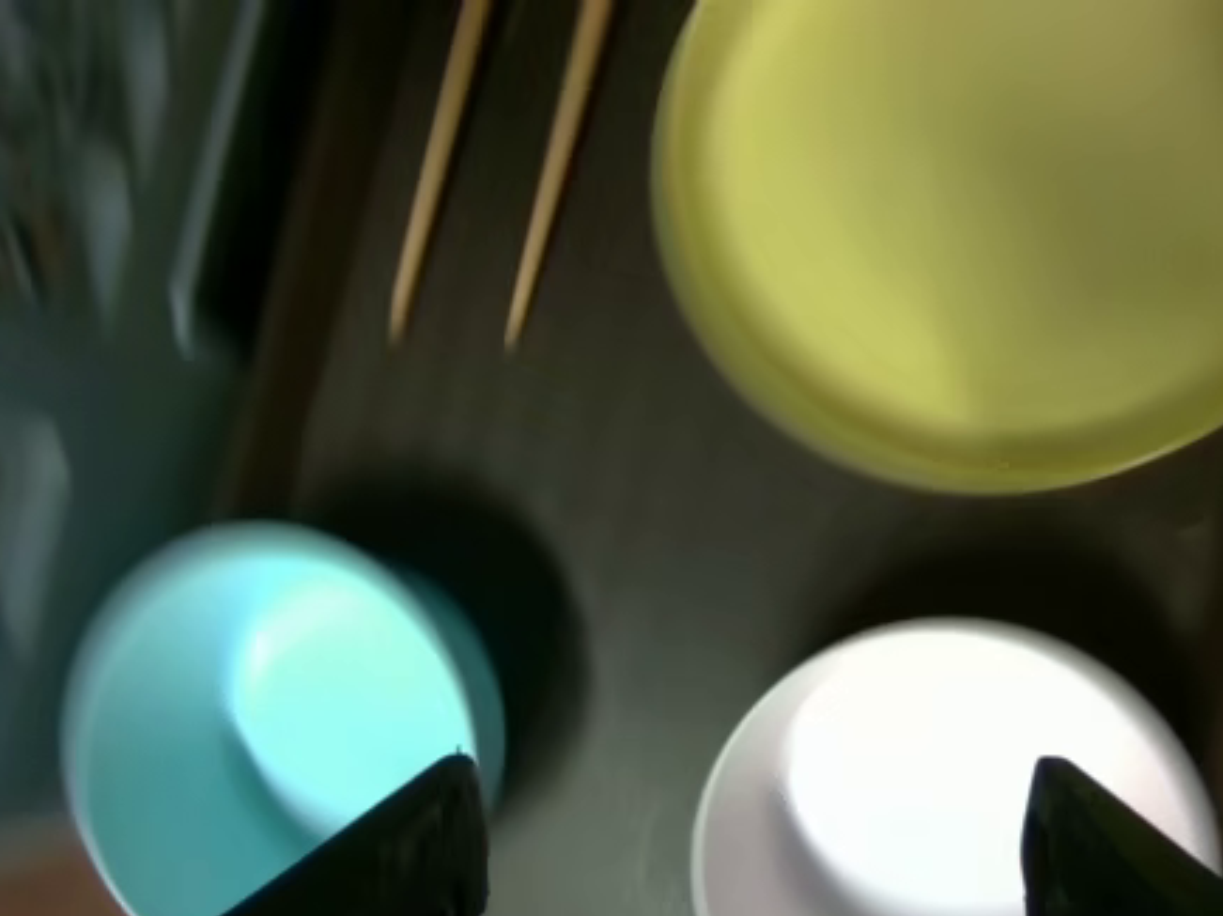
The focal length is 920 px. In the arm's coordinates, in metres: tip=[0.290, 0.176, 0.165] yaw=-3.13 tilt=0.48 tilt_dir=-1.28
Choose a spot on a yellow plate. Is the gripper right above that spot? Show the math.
Yellow plate: pixel (1024, 207)
Going straight down, the gripper lands at: (821, 664)
Offset right in the picture: about 0.054 m
Offset up in the picture: about 0.124 m
Picture right, in the arm's axes = (cos(yaw), sin(yaw)) = (cos(-3.13), sin(-3.13)) = (-1.000, -0.012)
Picture up, in the arm's axes = (-sin(yaw), cos(yaw)) = (0.012, -1.000)
Move = offset right * picture right + offset up * picture up = 0.054 * (-1.000, -0.012) + 0.124 * (0.012, -1.000) = (-0.053, -0.125) m
Goal = tip + move = (0.290, 0.176) + (-0.053, -0.125) = (0.237, 0.051) m
Length of the move = sqrt((-0.053)^2 + (-0.125)^2) = 0.136 m
Lined up (within 0.02 m)? 0.136 >= 0.02, so no
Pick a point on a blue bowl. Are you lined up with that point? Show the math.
Blue bowl: pixel (286, 677)
Going straight down, the gripper lands at: (821, 664)
Offset right in the picture: about -0.170 m
Offset up in the picture: about -0.015 m
Picture right, in the arm's axes = (cos(yaw), sin(yaw)) = (cos(-3.13), sin(-3.13)) = (-1.000, -0.012)
Picture up, in the arm's axes = (-sin(yaw), cos(yaw)) = (0.012, -1.000)
Move = offset right * picture right + offset up * picture up = -0.170 * (-1.000, -0.012) + (-0.015) * (0.012, -1.000) = (0.170, 0.017) m
Goal = tip + move = (0.290, 0.176) + (0.170, 0.017) = (0.460, 0.193) m
Length of the move = sqrt(0.170^2 + 0.017^2) = 0.171 m
Lined up (within 0.02 m)? 0.171 >= 0.02, so no
